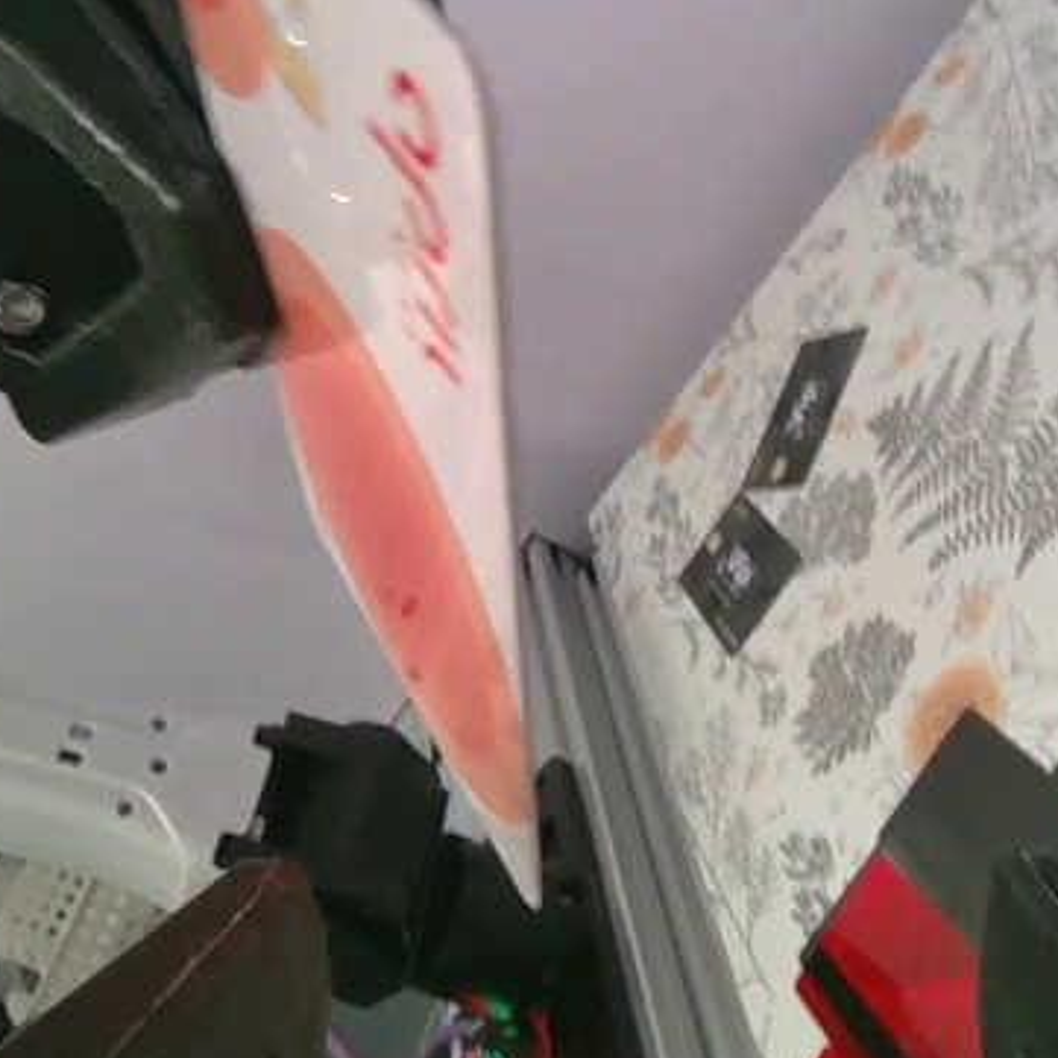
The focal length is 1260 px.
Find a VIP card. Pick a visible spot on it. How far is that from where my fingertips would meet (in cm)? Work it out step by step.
Where the fingertips would meet: at (667, 922), depth ~ 9.5 cm
VIP card: at (822, 373), depth ~ 60.0 cm
Forward = object depth - fingertip depth = 60.0 - 9.5 = 50.5 cm
Right of the fingertips ~ 8.4 cm
Down from the fingertips ~ -8.2 cm
Distance = sqrt(forward**2 + right**2 + down**2) = sqrt(50.5**2 + 8.4**2 + (-8.2)**2) = 51.8 cm
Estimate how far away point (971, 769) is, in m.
0.396
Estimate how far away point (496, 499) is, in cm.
8.5
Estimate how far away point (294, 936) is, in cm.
8.9
